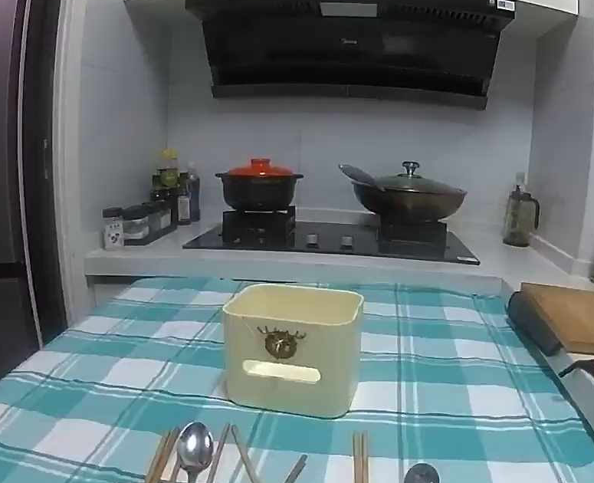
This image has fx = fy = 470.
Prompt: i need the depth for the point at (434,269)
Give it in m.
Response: Roughly 1.034 m

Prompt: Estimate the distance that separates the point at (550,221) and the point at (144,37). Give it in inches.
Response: Roughly 53.7 in

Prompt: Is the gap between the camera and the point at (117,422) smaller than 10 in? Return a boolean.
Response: False

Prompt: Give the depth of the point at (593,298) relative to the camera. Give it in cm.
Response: Roughly 79.8 cm

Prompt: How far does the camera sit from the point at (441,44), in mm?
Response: Roughly 1284 mm

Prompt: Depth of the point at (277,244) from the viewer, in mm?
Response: Roughly 1227 mm

